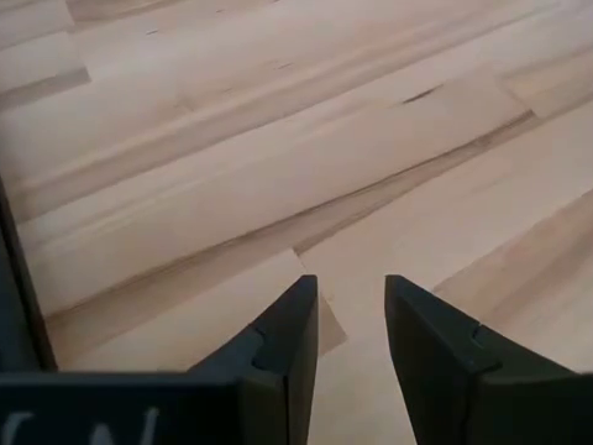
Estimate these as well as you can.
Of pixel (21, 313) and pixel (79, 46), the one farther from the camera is pixel (79, 46).
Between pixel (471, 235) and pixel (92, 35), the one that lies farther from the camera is pixel (92, 35).
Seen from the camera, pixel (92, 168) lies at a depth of 7.9 inches.
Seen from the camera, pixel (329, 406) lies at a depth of 5.9 inches.
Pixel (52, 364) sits 6.2 inches from the camera.
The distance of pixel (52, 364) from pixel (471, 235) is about 7.2 inches.
